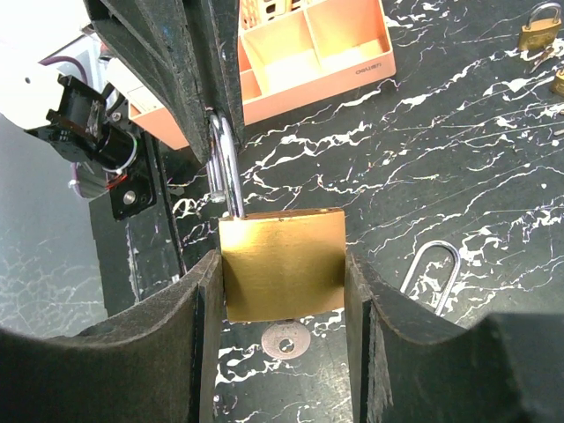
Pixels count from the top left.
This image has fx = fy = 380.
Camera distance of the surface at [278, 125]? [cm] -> 50.6 cm
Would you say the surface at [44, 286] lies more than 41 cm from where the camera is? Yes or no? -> Yes
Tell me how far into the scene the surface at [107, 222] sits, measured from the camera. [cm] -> 56.8 cm
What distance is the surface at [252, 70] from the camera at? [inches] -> 18.5 in
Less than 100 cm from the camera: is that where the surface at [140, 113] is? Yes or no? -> Yes
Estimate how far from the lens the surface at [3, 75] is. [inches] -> 16.6 in
